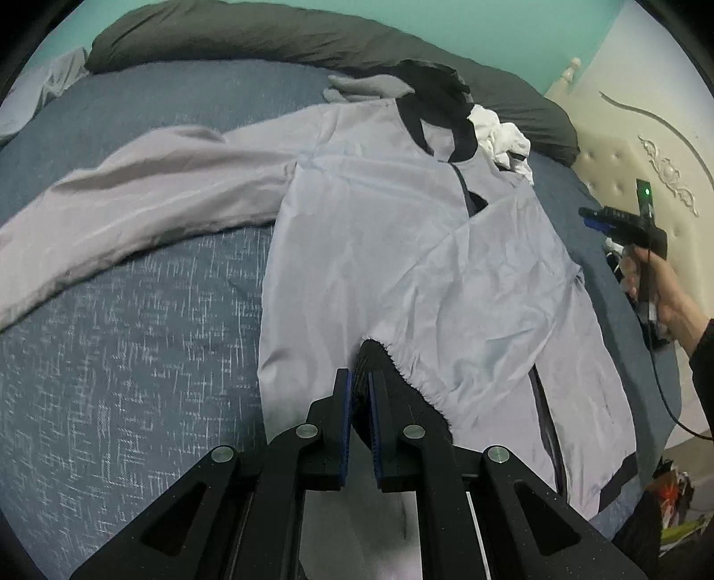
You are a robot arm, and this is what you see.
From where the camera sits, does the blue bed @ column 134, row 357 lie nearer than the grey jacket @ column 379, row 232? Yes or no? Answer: Yes
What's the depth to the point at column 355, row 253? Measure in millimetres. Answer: 219
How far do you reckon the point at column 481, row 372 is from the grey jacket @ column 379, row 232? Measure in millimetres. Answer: 149
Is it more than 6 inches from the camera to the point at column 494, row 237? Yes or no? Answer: Yes
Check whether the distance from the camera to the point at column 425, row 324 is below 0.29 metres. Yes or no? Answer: Yes
